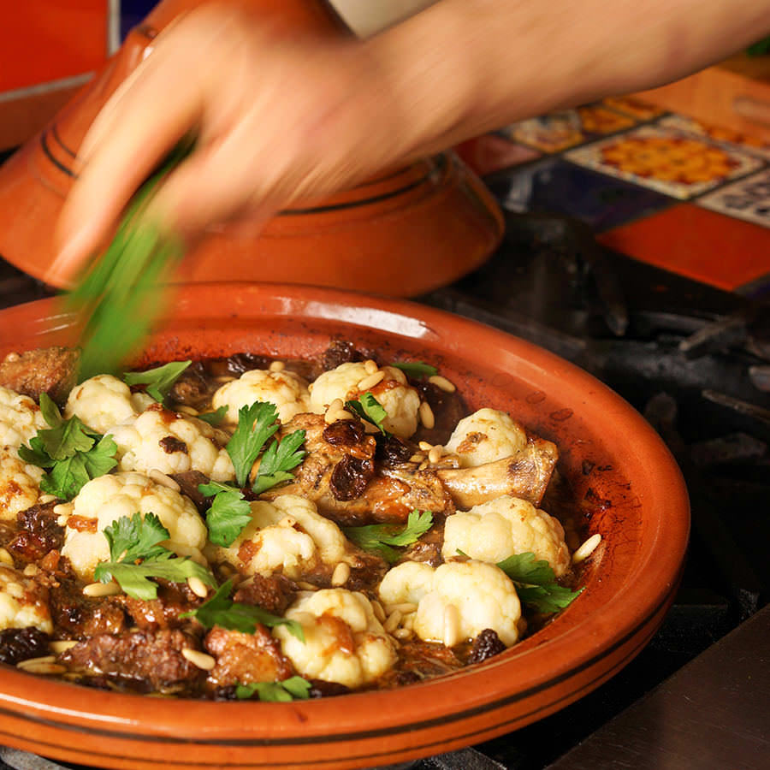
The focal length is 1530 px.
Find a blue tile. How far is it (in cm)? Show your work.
Location: (575, 193)
Endpoints: (486, 180), (671, 204)
Apparent size = √((671 − 486)² + (204 − 180)²) = 187 px
Physical size ≈ 12.7 cm
Distance = focal length × physical size / apparent size = 1530 × 12.7 / 187 = 103.9 cm
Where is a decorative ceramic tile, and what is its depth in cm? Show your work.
Location: (666, 160)
Endpoints: (566, 153), (760, 167)
Apparent size = √((760 − 566)² + (167 − 153)²) = 195 px
Physical size ≈ 14.5 cm
Distance = focal length × physical size / apparent size = 1530 × 14.5 / 195 = 113.8 cm
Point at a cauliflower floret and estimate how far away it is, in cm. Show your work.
Location: (128, 502)
Endpoints: (67, 524), (197, 511)
Apparent size = √((197 − 67)² + (524 − 511)²) = 131 px
Physical size ≈ 4.2 cm
Distance = focal length × physical size / apparent size = 1530 × 4.2 / 131 = 49.1 cm
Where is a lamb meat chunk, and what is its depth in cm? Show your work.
Location: (136, 657)
Endpoints: (61, 654), (201, 671)
Apparent size = √((201 − 61)² + (671 − 654)²) = 141 px
Physical size ≈ 4.2 cm
Distance = focal length × physical size / apparent size = 1530 × 4.2 / 141 = 45.6 cm
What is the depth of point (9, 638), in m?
0.458
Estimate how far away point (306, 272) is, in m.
0.687
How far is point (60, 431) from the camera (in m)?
0.548
